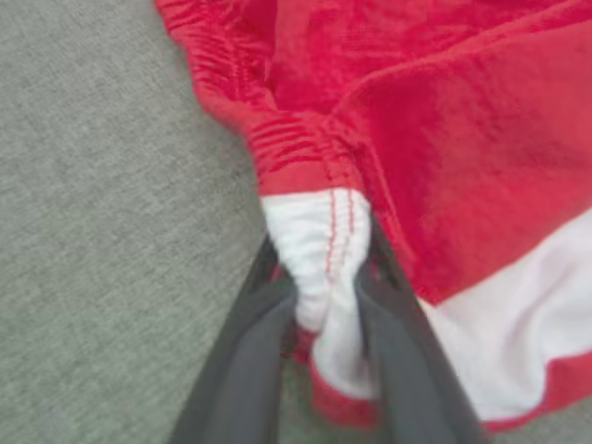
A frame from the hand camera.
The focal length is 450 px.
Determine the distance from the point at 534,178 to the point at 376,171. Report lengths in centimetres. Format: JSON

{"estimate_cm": 3.6}

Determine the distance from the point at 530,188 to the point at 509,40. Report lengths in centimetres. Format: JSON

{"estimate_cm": 3.4}

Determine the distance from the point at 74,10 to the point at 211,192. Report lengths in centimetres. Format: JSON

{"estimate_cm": 9.4}

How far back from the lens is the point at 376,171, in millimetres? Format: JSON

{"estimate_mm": 100}

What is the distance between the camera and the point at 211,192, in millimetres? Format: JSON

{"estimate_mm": 123}

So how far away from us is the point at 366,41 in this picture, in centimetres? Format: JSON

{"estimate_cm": 11.1}

